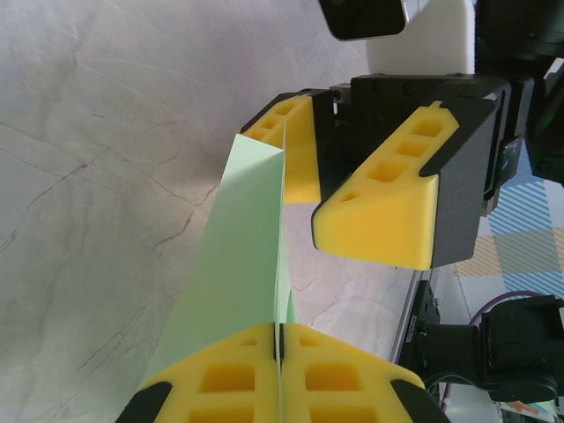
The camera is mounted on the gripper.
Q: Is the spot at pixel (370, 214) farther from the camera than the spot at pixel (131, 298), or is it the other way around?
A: the spot at pixel (131, 298)
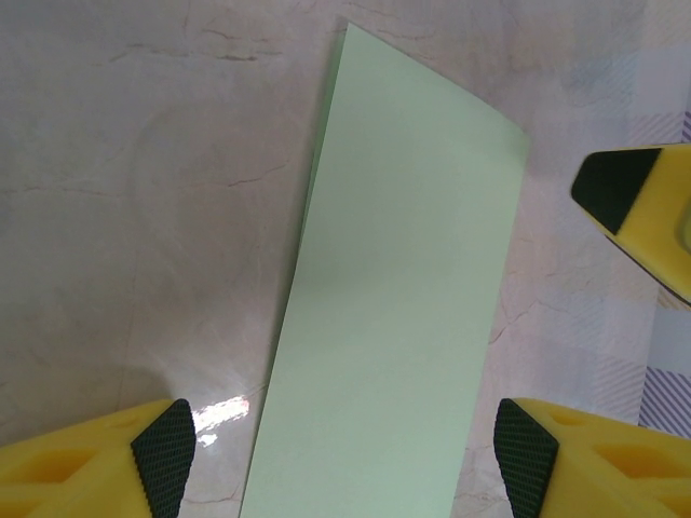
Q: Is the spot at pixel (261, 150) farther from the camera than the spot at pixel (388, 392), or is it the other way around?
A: the spot at pixel (388, 392)
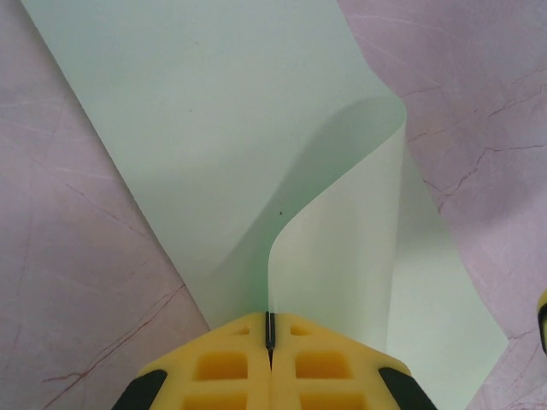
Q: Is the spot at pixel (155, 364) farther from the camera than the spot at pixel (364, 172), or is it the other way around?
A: the spot at pixel (364, 172)
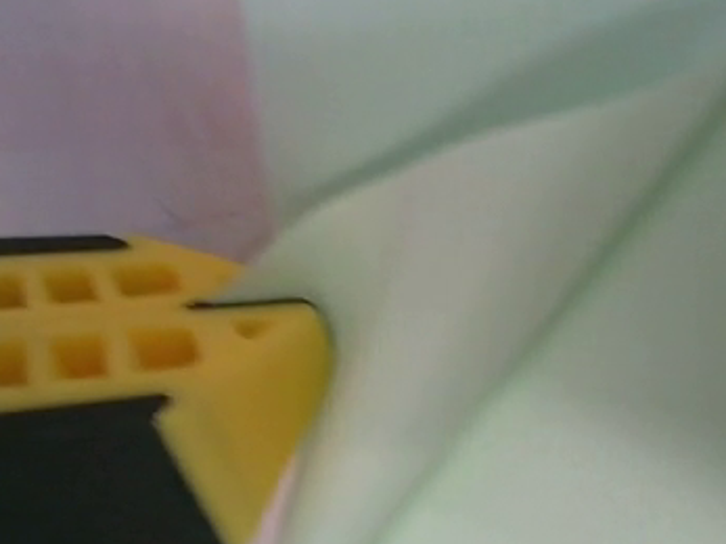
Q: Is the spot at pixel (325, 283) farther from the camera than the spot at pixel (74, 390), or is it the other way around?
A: the spot at pixel (325, 283)
